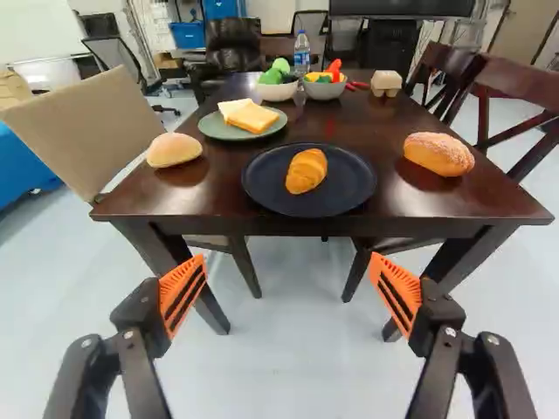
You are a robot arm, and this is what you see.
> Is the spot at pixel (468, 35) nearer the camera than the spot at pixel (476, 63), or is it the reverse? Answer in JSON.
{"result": "spot at pixel (476, 63)"}
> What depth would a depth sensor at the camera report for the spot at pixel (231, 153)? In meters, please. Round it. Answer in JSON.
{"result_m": 0.5}
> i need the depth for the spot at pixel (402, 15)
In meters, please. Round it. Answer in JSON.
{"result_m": 2.3}
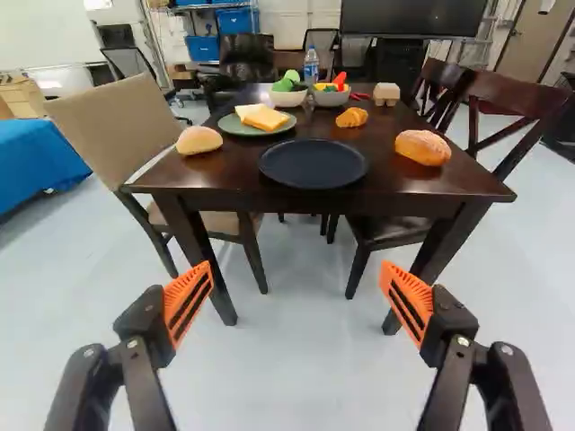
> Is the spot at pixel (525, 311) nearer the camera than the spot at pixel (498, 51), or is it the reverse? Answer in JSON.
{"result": "spot at pixel (525, 311)"}
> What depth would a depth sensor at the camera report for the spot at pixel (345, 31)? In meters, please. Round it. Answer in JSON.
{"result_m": 2.6}
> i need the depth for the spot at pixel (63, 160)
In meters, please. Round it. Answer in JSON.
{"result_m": 1.6}
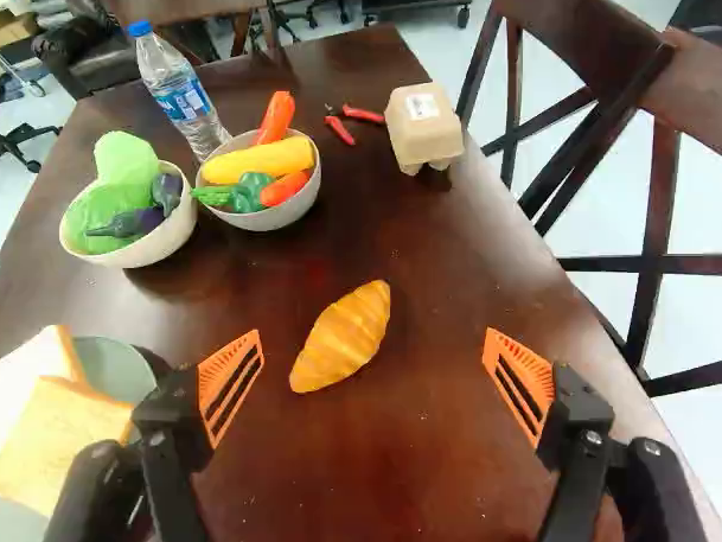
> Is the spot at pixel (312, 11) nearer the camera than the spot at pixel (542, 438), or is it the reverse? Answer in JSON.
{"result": "spot at pixel (542, 438)"}
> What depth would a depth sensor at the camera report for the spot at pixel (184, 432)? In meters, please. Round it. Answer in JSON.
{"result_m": 0.1}
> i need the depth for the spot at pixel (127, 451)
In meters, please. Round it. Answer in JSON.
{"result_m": 0.1}
